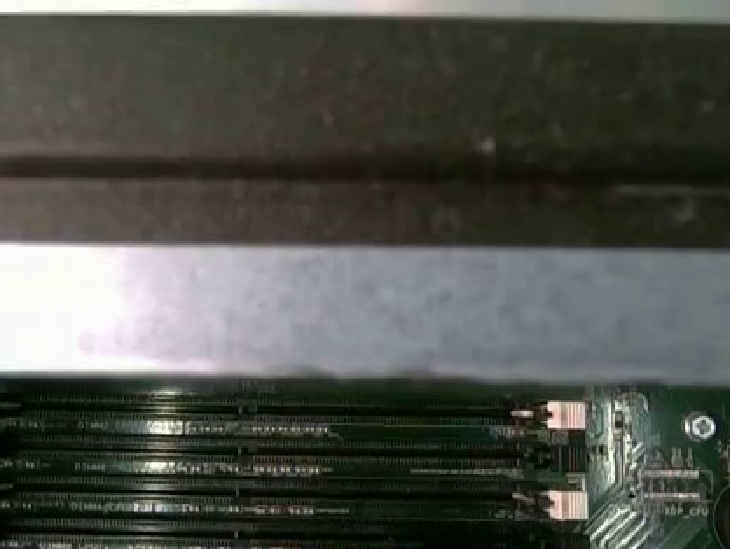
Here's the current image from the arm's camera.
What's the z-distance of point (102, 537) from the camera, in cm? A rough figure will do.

17 cm

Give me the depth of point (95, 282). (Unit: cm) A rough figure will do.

3 cm

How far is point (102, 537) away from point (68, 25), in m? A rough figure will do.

0.17 m

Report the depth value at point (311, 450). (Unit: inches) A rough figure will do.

7 in

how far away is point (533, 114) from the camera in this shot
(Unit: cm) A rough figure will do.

3 cm

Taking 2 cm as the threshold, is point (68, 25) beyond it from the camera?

yep

